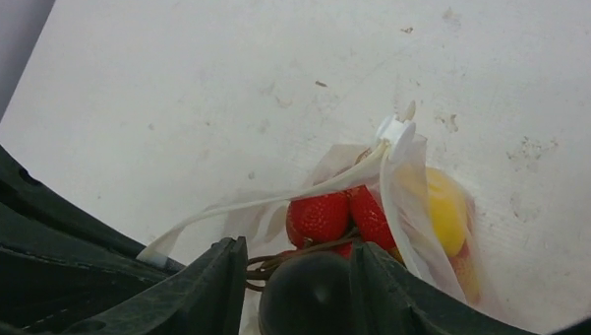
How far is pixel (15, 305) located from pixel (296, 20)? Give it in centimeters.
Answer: 36.4 cm.
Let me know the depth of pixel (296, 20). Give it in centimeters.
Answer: 43.8 cm.
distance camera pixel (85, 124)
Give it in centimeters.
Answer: 50.6 cm.
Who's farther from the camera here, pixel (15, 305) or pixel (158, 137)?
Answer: Pixel (158, 137).
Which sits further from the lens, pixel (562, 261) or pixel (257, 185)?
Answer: Pixel (257, 185).
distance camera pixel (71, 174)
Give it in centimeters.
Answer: 49.8 cm.
